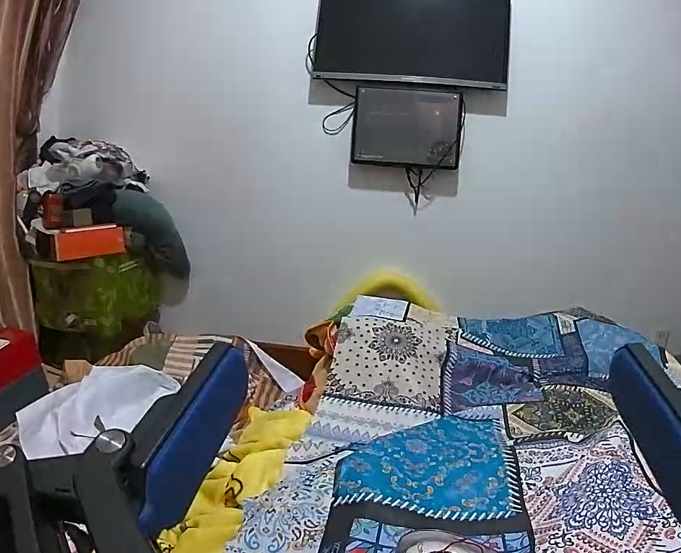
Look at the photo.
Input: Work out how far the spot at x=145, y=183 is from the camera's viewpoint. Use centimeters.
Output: About 172.1 centimeters.
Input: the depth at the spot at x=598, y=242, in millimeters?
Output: About 1588 millimeters.
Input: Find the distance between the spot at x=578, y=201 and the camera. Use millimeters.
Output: About 1563 millimeters.
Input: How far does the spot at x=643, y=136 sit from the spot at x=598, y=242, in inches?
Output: About 19.6 inches.
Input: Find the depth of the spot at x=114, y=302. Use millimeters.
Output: About 1526 millimeters.
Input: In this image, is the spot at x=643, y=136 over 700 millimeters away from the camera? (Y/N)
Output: Y.
